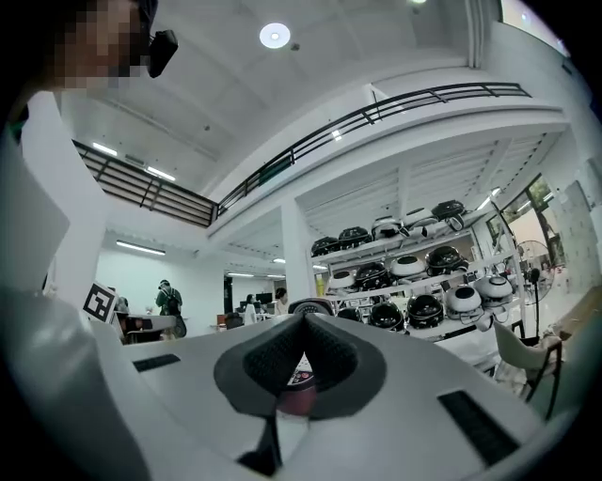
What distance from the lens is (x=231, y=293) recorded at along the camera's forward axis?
228.86 inches

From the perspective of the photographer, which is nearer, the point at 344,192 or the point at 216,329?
the point at 344,192

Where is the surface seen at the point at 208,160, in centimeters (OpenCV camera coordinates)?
(-334.8, -297.6, 396.7)

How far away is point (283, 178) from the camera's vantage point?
1.79 m

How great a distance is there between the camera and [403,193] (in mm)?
1957

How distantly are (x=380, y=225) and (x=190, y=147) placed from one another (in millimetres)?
5792

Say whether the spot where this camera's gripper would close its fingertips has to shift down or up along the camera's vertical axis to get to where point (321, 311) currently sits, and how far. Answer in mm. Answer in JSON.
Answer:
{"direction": "down", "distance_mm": 298}

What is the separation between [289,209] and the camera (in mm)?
1740

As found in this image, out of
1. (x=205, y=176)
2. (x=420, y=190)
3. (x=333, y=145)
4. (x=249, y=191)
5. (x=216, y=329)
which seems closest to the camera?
(x=333, y=145)

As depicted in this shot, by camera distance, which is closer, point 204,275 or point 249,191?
point 249,191

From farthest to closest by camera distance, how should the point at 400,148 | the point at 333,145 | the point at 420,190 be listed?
1. the point at 420,190
2. the point at 333,145
3. the point at 400,148

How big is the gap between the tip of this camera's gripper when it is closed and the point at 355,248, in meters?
1.28

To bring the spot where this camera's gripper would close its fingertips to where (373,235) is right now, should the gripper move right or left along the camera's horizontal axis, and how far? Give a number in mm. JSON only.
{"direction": "right", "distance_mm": 700}

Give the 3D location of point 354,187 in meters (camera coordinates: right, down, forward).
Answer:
(0.763, -0.889, 2.025)

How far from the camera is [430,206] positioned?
2.56 m

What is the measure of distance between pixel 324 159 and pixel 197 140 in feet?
15.07

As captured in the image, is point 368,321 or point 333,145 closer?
point 368,321

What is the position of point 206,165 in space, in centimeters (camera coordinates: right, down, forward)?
(-353.1, -287.5, 414.1)

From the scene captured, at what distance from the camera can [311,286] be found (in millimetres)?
1479

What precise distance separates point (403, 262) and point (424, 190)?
2080mm

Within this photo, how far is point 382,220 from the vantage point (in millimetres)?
1252

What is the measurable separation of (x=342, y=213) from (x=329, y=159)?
1380 millimetres

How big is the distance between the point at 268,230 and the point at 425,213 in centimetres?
281.4

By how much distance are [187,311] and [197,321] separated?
41.9 centimetres

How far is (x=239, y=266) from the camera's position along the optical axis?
567.5 cm

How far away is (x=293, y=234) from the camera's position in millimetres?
1615

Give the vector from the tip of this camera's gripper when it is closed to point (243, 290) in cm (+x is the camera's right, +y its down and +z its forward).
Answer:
(-287.4, 209.5, 611.8)
